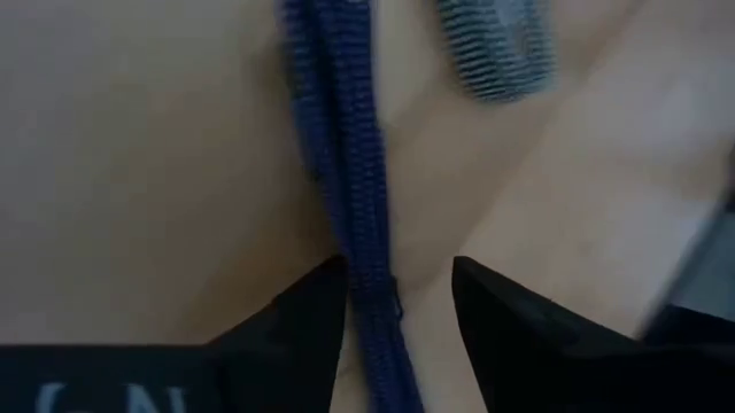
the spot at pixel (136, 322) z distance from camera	0.089 m
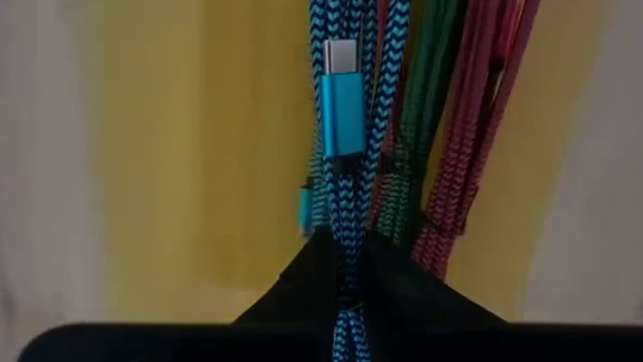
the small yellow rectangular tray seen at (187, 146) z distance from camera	0.170 m
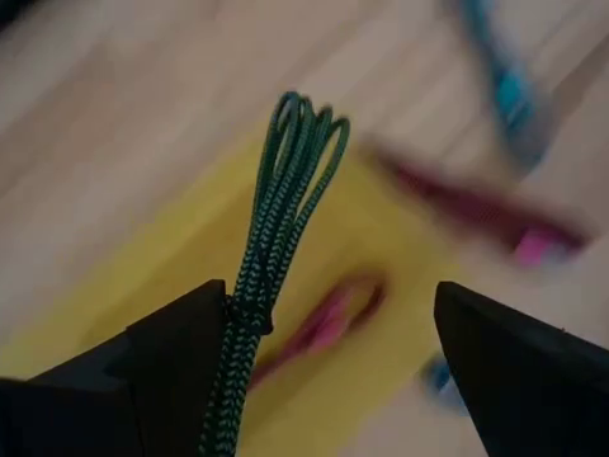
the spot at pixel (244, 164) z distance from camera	0.241 m
